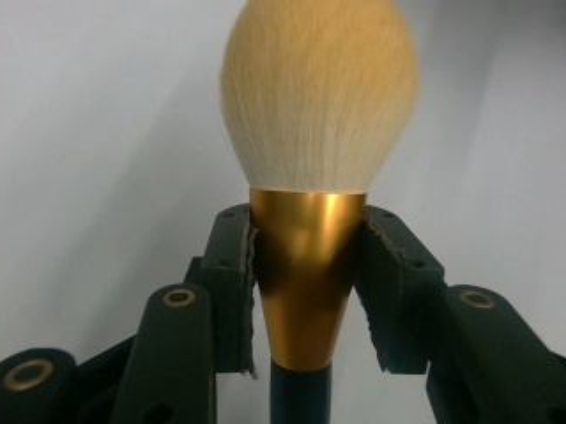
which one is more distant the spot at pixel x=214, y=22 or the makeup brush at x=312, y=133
spot at pixel x=214, y=22
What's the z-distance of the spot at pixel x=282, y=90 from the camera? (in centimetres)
7.2
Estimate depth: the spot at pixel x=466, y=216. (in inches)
7.6
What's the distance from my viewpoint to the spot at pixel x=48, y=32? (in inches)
7.2
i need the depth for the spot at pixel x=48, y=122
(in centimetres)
16.8
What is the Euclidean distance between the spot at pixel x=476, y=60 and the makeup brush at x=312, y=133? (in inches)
7.9
